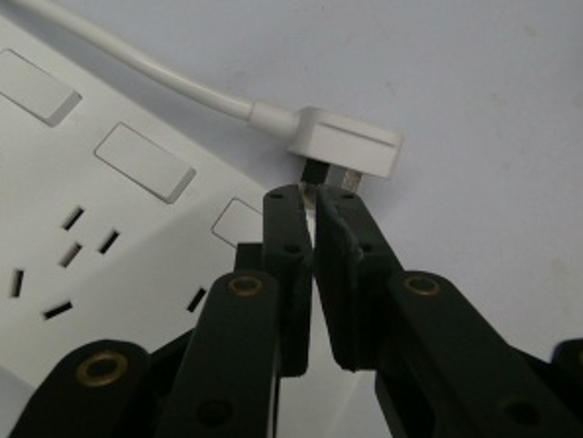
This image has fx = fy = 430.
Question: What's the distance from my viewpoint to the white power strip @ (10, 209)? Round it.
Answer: Approx. 12 cm.

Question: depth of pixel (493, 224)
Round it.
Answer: Approx. 18 cm.

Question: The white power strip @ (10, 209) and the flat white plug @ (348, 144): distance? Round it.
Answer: Approx. 11 cm.

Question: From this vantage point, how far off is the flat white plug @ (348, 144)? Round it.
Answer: Approx. 14 cm.

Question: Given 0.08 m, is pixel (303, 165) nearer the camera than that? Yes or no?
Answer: No.

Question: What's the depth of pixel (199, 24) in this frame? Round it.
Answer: Approx. 18 cm.

